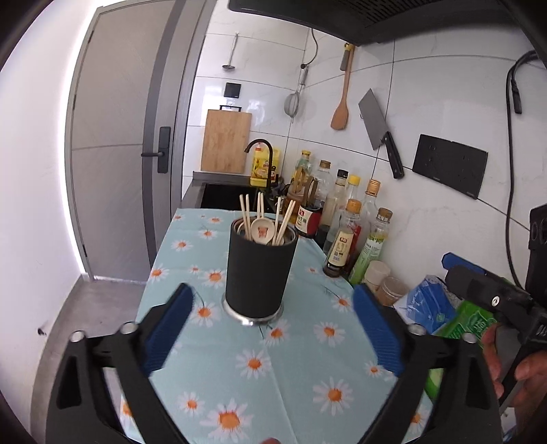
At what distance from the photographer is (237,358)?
275 mm

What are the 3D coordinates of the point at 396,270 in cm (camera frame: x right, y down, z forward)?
(28.3, 9.9, 42.9)

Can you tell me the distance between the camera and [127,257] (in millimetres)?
1276

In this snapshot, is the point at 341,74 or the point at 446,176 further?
the point at 341,74

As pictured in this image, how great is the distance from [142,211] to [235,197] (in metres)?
0.63

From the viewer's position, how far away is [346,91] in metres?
0.60

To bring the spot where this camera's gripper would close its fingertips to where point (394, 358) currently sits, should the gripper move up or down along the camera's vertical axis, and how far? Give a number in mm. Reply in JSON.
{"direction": "down", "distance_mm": 18}

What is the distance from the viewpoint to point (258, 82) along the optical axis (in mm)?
993

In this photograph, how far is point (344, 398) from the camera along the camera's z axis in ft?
0.74

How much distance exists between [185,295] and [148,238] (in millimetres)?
1421

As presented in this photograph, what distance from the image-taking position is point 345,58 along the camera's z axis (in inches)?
21.37

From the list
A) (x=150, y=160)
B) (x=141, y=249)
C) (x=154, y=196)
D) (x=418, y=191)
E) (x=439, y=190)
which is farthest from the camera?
(x=141, y=249)

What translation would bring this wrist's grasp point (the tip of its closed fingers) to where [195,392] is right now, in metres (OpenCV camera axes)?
(-0.107, 0.187, 0.075)

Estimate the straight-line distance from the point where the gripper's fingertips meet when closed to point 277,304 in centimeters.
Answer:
25.0

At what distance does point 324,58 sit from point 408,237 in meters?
0.88

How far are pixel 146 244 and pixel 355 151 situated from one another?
1.38 metres

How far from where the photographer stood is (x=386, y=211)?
0.42 metres

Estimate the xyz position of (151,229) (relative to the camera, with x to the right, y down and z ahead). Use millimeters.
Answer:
(-823, 4, 1243)

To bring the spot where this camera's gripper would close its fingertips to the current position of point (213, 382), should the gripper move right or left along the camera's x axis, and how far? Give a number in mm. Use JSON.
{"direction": "left", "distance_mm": 86}

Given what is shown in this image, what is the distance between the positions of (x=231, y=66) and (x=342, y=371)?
4.390 feet

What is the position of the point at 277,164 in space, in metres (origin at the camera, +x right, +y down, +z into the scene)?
(0.015, -0.374, 1.191)

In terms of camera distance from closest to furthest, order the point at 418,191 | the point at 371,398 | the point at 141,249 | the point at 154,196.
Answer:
1. the point at 371,398
2. the point at 418,191
3. the point at 154,196
4. the point at 141,249

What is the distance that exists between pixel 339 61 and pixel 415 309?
879 millimetres

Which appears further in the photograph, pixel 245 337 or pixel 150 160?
pixel 150 160

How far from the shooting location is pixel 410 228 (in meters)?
0.40

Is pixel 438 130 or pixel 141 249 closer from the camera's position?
pixel 438 130

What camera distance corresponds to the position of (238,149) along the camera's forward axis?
3.727 ft
